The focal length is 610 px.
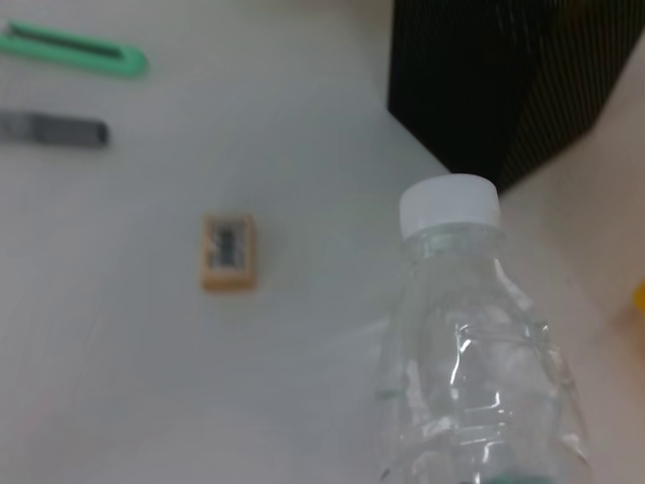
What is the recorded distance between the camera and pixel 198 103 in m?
0.313

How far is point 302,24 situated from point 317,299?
0.160 meters

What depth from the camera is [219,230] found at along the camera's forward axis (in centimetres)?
26.5

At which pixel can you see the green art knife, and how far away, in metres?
(76, 51), 0.322 metres

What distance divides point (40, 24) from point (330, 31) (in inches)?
6.32

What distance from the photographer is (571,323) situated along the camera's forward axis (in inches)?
9.96

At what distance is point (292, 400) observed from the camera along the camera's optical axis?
9.58 inches

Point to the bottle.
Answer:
[474, 344]

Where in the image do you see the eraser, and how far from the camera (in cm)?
[229, 251], 26.0 cm

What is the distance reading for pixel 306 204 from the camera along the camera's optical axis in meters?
0.284

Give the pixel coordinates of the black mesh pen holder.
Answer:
(504, 82)

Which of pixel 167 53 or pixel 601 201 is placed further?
pixel 167 53

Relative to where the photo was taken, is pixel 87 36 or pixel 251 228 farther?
pixel 87 36

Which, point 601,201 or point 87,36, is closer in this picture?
point 601,201

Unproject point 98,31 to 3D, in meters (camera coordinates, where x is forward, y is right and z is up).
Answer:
(0.337, -0.126, 0.116)

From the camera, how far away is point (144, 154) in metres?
0.301

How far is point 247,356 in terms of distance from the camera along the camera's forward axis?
25.2cm

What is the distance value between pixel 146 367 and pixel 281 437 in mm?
64

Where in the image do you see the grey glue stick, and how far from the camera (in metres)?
(50, 130), 0.293 metres

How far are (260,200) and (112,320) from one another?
8.4 cm

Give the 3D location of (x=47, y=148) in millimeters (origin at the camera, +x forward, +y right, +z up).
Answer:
(306, -140, 47)

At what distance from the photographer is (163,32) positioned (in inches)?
13.17
